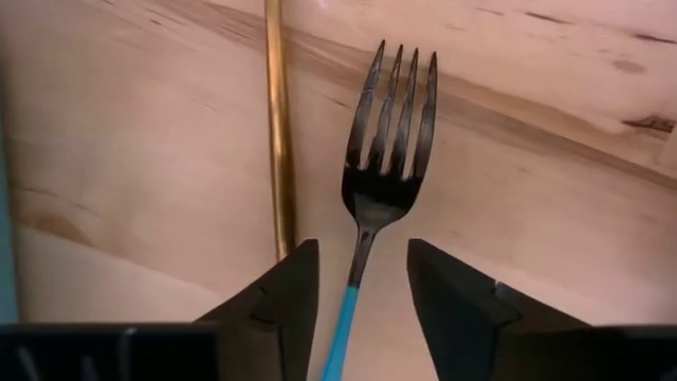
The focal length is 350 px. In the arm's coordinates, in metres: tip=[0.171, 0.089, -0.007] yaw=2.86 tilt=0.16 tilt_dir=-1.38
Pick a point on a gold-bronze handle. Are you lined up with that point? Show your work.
Gold-bronze handle: pixel (280, 127)
Spot straight below the gripper: (369, 246)
Offset right in the picture ≈ -0.030 m
Offset up in the picture ≈ 0.038 m
Picture right, in the arm's axes = (cos(yaw), sin(yaw)) = (cos(2.86), sin(2.86)) = (-0.961, 0.278)
Picture up, in the arm's axes = (-sin(yaw), cos(yaw)) = (-0.278, -0.961)
Move = offset right * picture right + offset up * picture up = -0.030 * (-0.961, 0.278) + 0.038 * (-0.278, -0.961) = (0.018, -0.045) m
New position = tip + move = (0.171, 0.089) + (0.018, -0.045) = (0.189, 0.044) m
Distance to move = sqrt(0.018^2 + (-0.045)^2) = 0.048 m
Lined up (within 0.02 m)? 0.048 >= 0.02, so no
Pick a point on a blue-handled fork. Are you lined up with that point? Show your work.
Blue-handled fork: pixel (372, 201)
Spot straight below the gripper: (369, 246)
Offset right in the picture ≈ 0.001 m
Offset up in the picture ≈ 0.016 m
Picture right, in the arm's axes = (cos(yaw), sin(yaw)) = (cos(2.86), sin(2.86)) = (-0.961, 0.278)
Picture up, in the arm's axes = (-sin(yaw), cos(yaw)) = (-0.278, -0.961)
Move = offset right * picture right + offset up * picture up = 0.001 * (-0.961, 0.278) + 0.016 * (-0.278, -0.961) = (-0.005, -0.015) m
New position = tip + move = (0.171, 0.089) + (-0.005, -0.015) = (0.166, 0.074) m
Distance to move = sqrt((-0.005)^2 + (-0.015)^2) = 0.016 m
Lined up (within 0.02 m)? 0.016 < 0.02, so yes
